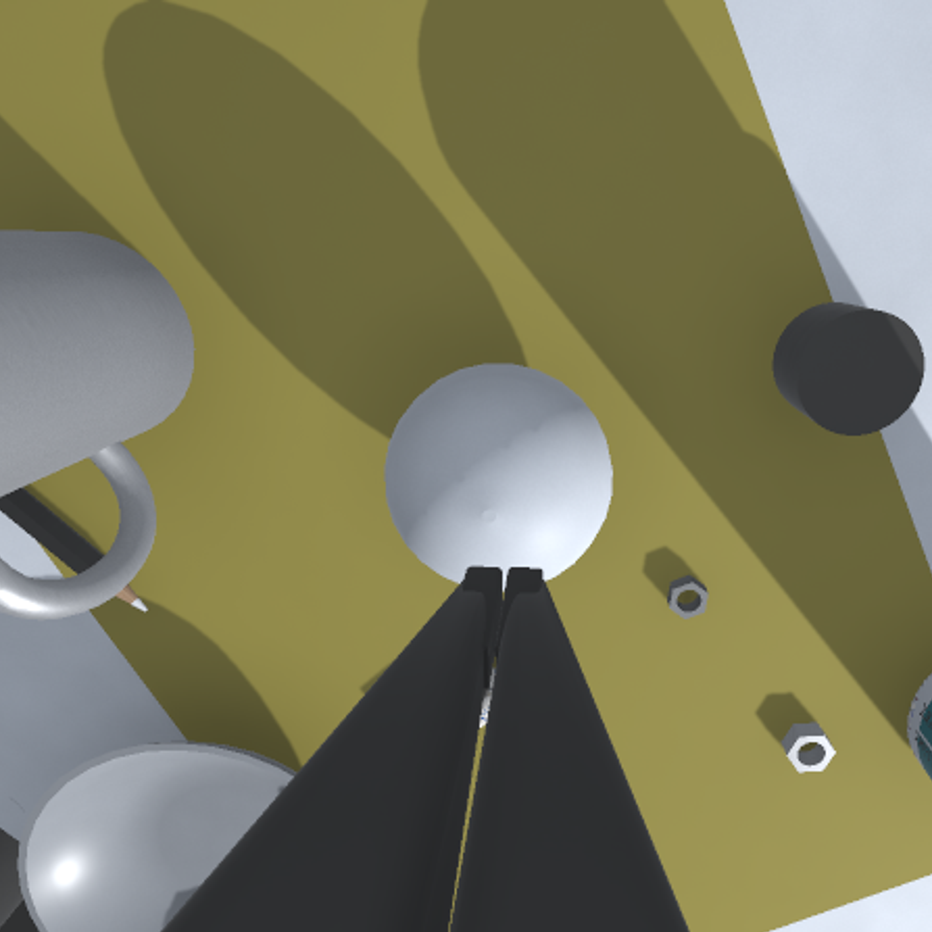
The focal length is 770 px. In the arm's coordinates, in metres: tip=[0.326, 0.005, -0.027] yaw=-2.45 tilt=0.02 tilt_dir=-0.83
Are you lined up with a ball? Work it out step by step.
Ball: pixel (499, 472)
Spot straight below the gripper: (518, 512)
Gap right in the image ≈ -0.005 m
Gap up in the image ≈ 0.011 m
Image right, in the arm's axes = (cos(yaw), sin(yaw)) = (cos(-2.45), sin(-2.45)) = (-0.770, -0.638)
Image up, in the arm's axes = (-sin(yaw), cos(yaw)) = (0.638, -0.770)
Move = gap right × image right + gap up × image up = -0.005 × (-0.770, -0.638) + 0.011 × (0.638, -0.770) = (0.011, -0.005) m
Target = tip + move = (0.326, 0.005) + (0.011, -0.005) = (0.337, 0.000) m
Length of the move = √(0.011² + (-0.005)²) = 0.012 m
Lined up (within 0.02 m)? 0.012 < 0.02, so yes
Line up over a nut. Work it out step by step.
Nut: pixel (695, 603)
Spot straight below the gripper: (518, 512)
Gap right in the image ≈ 0.061 m
Gap up in the image ≈ -0.057 m
Image right, in the arm's axes = (cos(yaw), sin(yaw)) = (cos(-2.45), sin(-2.45)) = (-0.770, -0.638)
Image up, in the arm's axes = (-sin(yaw), cos(yaw)) = (0.638, -0.770)
Move = gap right × image right + gap up × image up = 0.061 × (-0.770, -0.638) + (-0.057) × (0.638, -0.770) = (-0.083, 0.005) m
Target = tip + move = (0.326, 0.005) + (-0.083, 0.005) = (0.243, 0.010) m
Length of the move = √((-0.083)² + 0.005²) = 0.083 m
Lined up before the move (within 0.02 m)? 0.083 ≥ 0.02, so no
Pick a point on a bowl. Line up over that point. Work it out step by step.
Bowl: pixel (134, 845)
Spot straight below the gripper: (518, 512)
Gap right in the image ≈ -0.160 m
Gap up in the image ≈ -0.169 m
Image right, in the arm's axes = (cos(yaw), sin(yaw)) = (cos(-2.45), sin(-2.45)) = (-0.770, -0.638)
Image up, in the arm's axes = (-sin(yaw), cos(yaw)) = (0.638, -0.770)
Move = gap right × image right + gap up × image up = -0.160 × (-0.770, -0.638) + (-0.169) × (0.638, -0.770) = (0.015, 0.232) m
Target = tip + move = (0.326, 0.005) + (0.015, 0.232) = (0.341, 0.237) m
Length of the move = √(0.015² + 0.232²) = 0.232 m
Lined up before the move (within 0.02 m)? 0.232 ≥ 0.02, so no
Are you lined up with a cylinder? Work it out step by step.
Cylinder: pixel (849, 368)
Spot straight below the gripper: (518, 512)
Gap right in the image ≈ 0.095 m
Gap up in the image ≈ 0.033 m
Image right, in the arm's axes = (cos(yaw), sin(yaw)) = (cos(-2.45), sin(-2.45)) = (-0.770, -0.638)
Image up, in the arm's axes = (-sin(yaw), cos(yaw)) = (0.638, -0.770)
Move = gap right × image right + gap up × image up = 0.095 × (-0.770, -0.638) + 0.033 × (0.638, -0.770) = (-0.052, -0.086) m
Target = tip + move = (0.326, 0.005) + (-0.052, -0.086) = (0.274, -0.081) m
Length of the move = √((-0.052)² + (-0.086)²) = 0.100 m
Lined up (within 0.02 m)? 0.100 ≥ 0.02, so no
